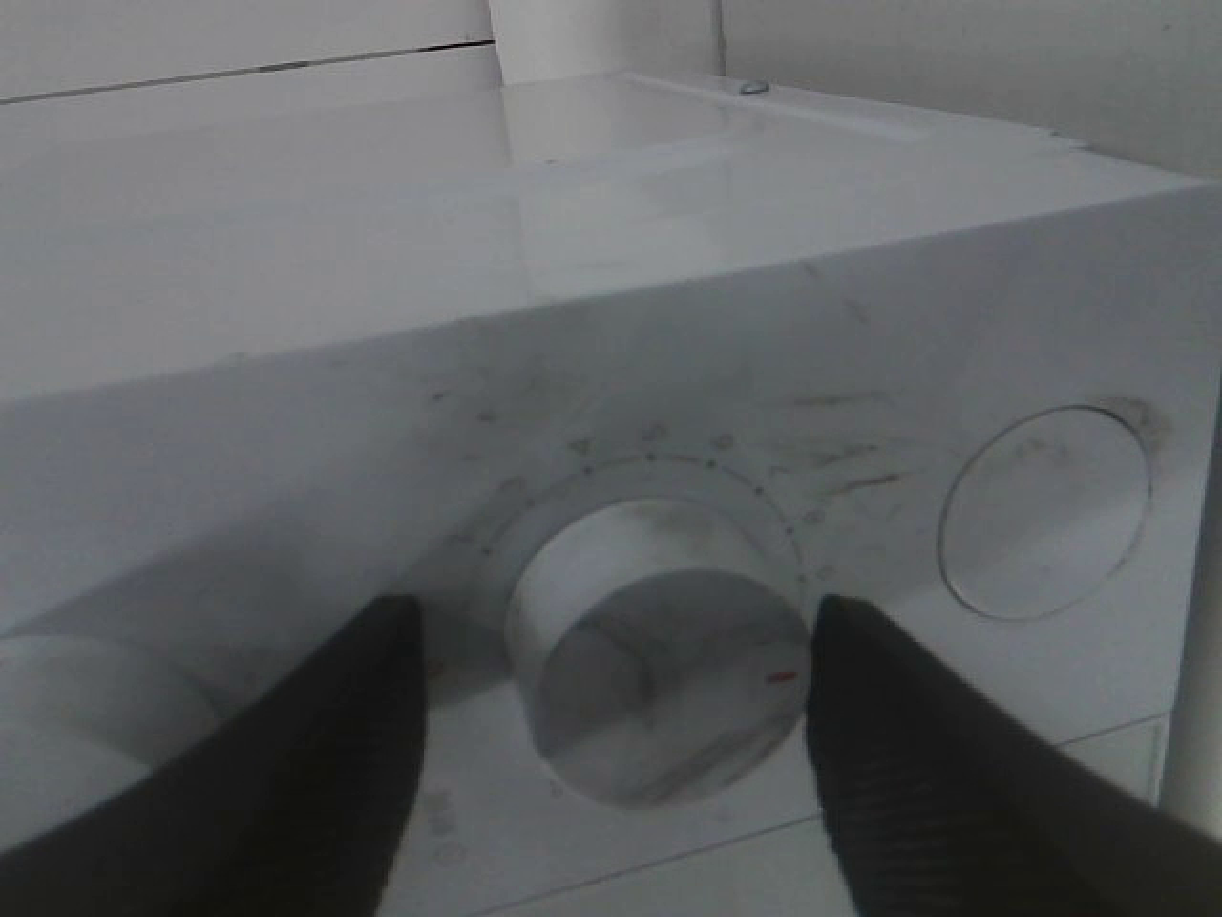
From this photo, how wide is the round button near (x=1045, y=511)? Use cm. 3.5
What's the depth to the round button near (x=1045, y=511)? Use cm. 14.2
